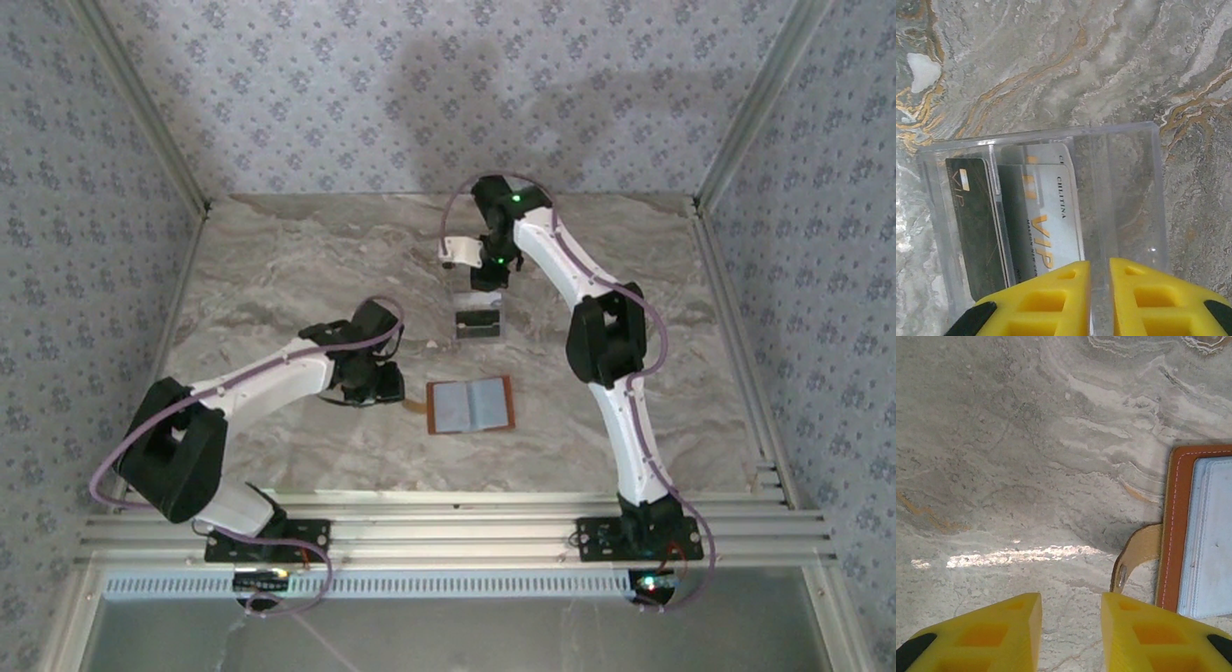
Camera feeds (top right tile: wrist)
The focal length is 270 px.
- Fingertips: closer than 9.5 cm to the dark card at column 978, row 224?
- yes
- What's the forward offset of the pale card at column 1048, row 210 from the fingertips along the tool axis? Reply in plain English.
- Looking down the gripper's axis, the fingertips are behind the pale card at column 1048, row 210 by 3.0 cm.
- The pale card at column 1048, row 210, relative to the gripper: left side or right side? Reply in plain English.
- With the gripper as reference, the pale card at column 1048, row 210 sits to the left.
